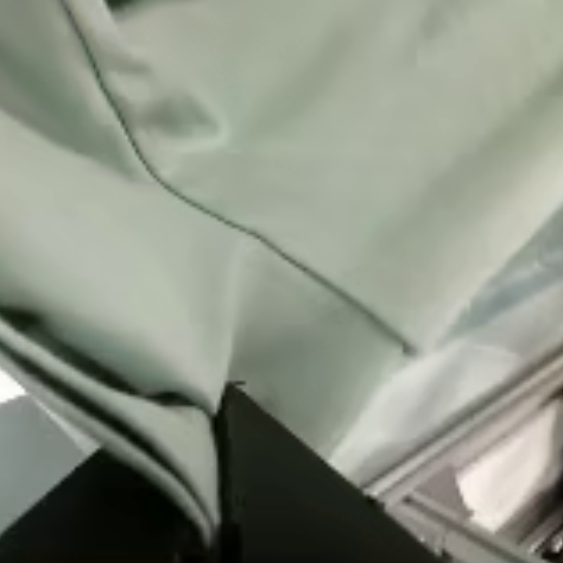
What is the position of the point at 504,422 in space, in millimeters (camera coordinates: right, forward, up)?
(122, 481, -78)

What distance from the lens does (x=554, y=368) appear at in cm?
51.2

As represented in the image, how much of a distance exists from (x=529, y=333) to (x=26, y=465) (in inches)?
12.31

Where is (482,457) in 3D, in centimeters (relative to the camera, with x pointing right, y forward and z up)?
(11.0, 48.0, -9.7)

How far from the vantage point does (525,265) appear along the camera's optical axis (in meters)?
0.445

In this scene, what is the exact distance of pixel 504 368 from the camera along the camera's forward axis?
1.528 feet

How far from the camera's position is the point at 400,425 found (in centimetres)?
40.1

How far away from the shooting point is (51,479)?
253mm

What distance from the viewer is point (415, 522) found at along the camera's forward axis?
0.428 meters

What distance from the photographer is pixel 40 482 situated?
249 mm

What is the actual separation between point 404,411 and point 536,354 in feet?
0.423

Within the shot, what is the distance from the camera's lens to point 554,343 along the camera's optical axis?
508 millimetres

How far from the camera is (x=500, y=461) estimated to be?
49.8cm

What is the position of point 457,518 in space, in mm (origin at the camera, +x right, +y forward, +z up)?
(89, 442, -120)
